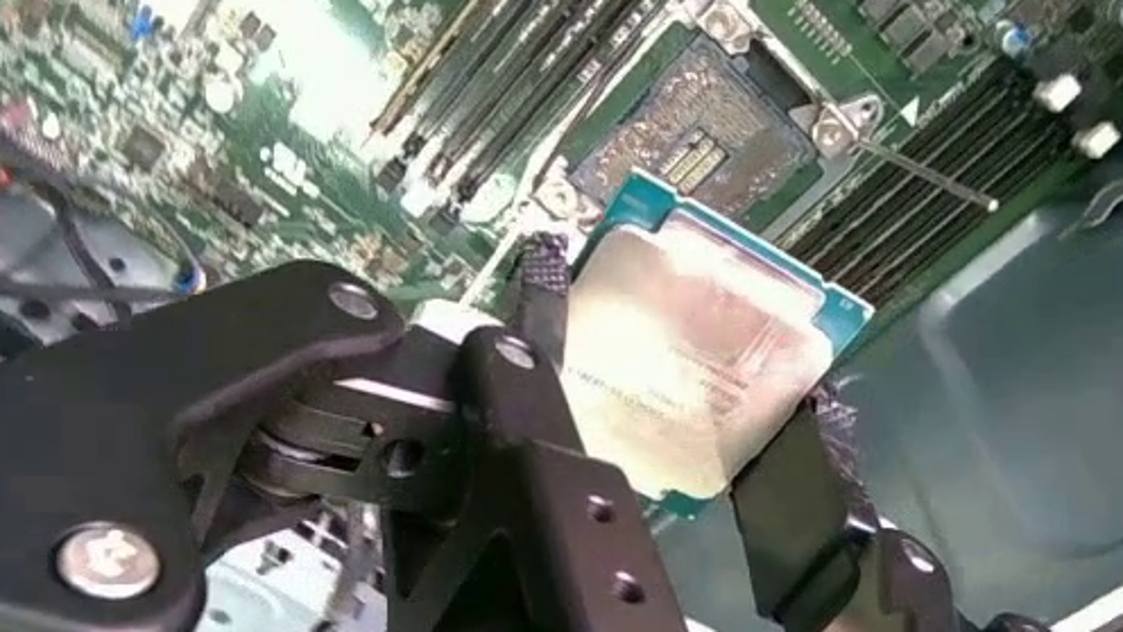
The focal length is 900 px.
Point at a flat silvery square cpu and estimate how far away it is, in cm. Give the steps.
Pixel: (698, 347)
Endpoints: (571, 286), (786, 417)
Size in the image = √((786 − 571)² + (417 − 286)²) = 252 px
Actual size ≈ 4.2 cm
Depth = focal length × actual size ÷ size in the image = 900 × 4.2 ÷ 252 = 15.0 cm
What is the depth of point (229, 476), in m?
0.10
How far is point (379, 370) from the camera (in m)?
0.10
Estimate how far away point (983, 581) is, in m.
0.22
